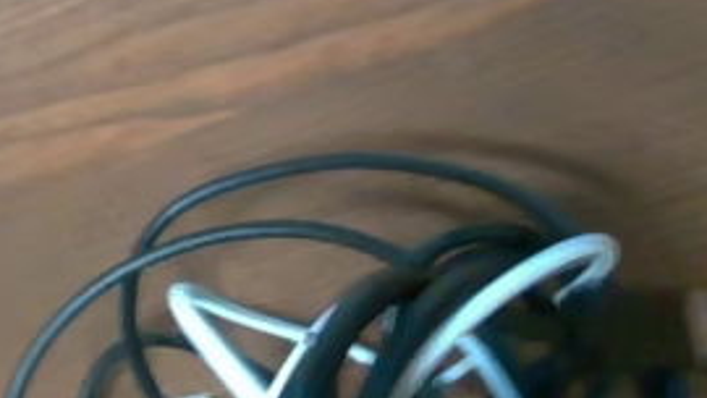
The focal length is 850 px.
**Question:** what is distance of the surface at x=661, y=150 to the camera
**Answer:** Approx. 24.8 centimetres.

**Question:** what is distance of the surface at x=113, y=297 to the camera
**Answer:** Approx. 27.4 centimetres.

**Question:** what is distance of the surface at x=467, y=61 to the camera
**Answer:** Approx. 27.8 centimetres.

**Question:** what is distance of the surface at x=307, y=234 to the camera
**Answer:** Approx. 26.3 centimetres.

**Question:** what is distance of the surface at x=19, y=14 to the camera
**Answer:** Approx. 34.6 centimetres.

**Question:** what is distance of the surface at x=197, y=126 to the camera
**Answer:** Approx. 29.6 centimetres.

